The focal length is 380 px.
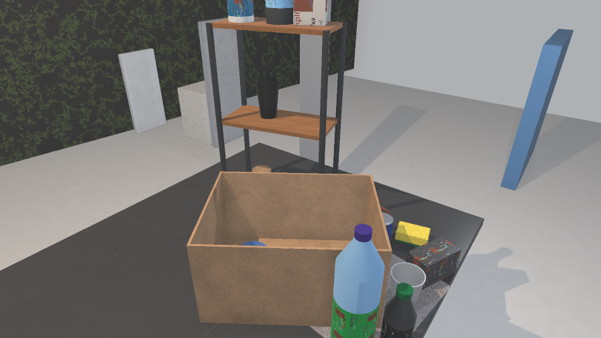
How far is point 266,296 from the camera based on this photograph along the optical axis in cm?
80.0

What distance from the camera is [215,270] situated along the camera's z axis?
76.9 centimetres

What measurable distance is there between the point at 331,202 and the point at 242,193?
242mm

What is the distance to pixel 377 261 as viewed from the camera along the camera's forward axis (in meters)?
0.65

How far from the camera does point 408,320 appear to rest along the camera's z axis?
0.69 m

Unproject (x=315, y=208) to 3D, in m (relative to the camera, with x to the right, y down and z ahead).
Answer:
(0.042, 0.108, 1.043)

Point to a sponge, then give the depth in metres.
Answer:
[412, 234], 1.069 metres

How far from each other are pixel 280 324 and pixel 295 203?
321 mm

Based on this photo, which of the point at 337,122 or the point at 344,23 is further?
the point at 337,122

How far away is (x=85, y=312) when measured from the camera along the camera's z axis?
0.87m

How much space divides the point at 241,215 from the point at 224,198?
0.240 feet

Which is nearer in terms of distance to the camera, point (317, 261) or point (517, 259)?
point (317, 261)

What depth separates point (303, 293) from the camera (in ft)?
2.60

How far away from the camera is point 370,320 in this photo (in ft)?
2.28

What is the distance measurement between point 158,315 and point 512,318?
69.67 inches

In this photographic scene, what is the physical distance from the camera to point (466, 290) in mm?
2052

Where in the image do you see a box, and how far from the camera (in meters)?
[435,259], 0.918 meters

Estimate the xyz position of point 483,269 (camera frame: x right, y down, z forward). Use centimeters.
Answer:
(106.3, 58.1, 219.2)

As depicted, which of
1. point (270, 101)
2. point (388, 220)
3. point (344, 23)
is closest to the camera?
point (388, 220)

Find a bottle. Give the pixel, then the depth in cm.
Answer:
[400,314], 69.0 cm
